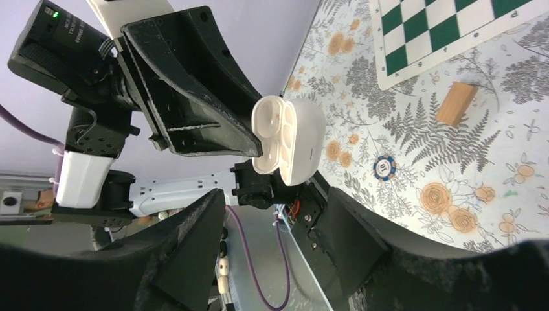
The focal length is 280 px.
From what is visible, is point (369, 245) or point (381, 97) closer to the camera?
point (369, 245)

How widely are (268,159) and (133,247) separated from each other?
0.130m

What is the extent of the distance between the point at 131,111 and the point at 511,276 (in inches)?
13.44

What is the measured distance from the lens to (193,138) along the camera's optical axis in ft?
0.745

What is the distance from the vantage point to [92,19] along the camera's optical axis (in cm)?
57.1

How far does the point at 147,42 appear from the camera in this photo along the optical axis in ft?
0.613

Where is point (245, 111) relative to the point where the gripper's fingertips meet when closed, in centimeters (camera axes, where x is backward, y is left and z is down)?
(-7.2, 2.4, -5.6)

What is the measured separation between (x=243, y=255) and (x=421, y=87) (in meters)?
0.654

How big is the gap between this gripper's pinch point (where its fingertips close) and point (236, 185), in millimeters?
394

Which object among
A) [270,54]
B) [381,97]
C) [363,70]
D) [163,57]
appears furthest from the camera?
[270,54]

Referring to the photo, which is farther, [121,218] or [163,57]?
[121,218]

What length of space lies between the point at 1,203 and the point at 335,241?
34.82 inches

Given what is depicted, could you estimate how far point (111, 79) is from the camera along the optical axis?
0.262 meters

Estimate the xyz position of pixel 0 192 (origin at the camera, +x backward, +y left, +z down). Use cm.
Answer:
(-68.2, 68.0, 8.2)

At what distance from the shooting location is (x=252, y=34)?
2.306ft

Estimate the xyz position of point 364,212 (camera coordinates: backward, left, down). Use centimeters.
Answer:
(-10.3, -3.2, 2.0)

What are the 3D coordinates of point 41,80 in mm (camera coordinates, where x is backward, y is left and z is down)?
(-241, 205, -68)

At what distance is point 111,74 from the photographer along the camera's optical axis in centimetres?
26.0

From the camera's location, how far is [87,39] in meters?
0.235

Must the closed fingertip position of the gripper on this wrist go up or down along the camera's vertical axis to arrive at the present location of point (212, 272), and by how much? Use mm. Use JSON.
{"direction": "down", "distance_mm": 31}

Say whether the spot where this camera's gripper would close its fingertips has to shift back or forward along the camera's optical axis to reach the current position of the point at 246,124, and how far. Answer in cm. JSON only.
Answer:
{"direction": "forward", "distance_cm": 7.4}

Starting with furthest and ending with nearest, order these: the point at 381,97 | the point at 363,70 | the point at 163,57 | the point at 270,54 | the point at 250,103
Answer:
1. the point at 270,54
2. the point at 363,70
3. the point at 381,97
4. the point at 250,103
5. the point at 163,57

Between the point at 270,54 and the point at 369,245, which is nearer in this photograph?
the point at 369,245

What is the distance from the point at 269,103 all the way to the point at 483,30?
0.311 m

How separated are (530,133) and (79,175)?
0.529 m

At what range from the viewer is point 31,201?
0.699m

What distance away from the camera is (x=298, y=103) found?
173 mm
